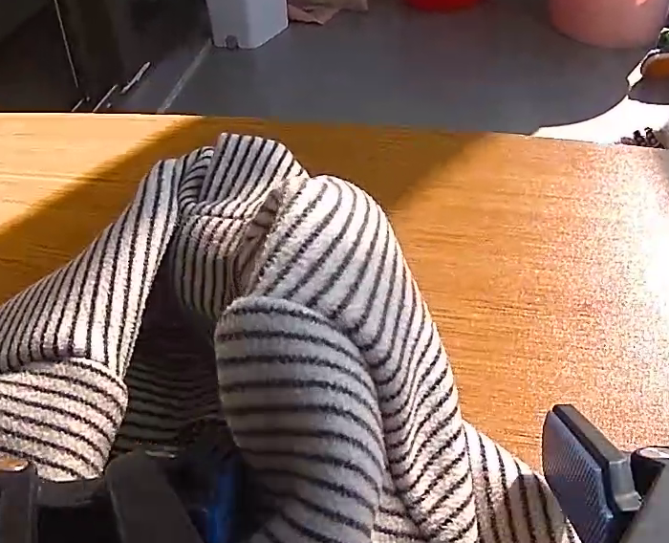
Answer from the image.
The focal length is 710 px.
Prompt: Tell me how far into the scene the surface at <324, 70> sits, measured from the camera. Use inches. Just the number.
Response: 66.8

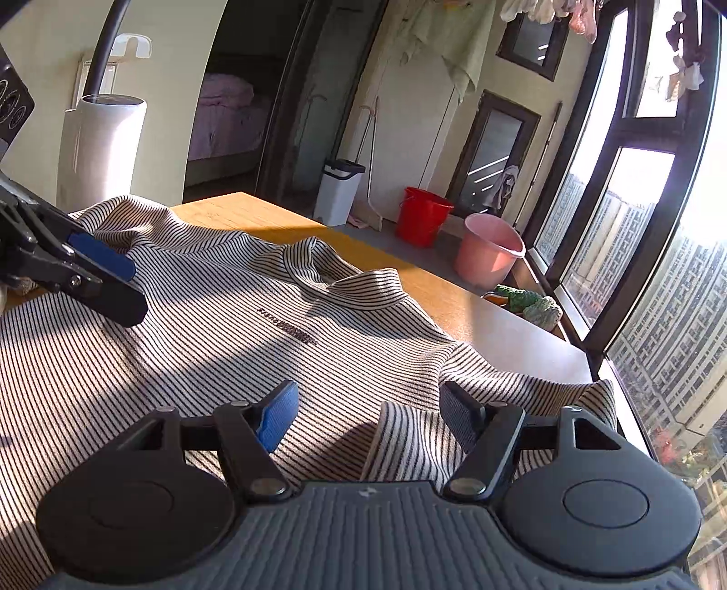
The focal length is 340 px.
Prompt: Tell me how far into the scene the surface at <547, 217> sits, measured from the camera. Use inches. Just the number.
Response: 81.8

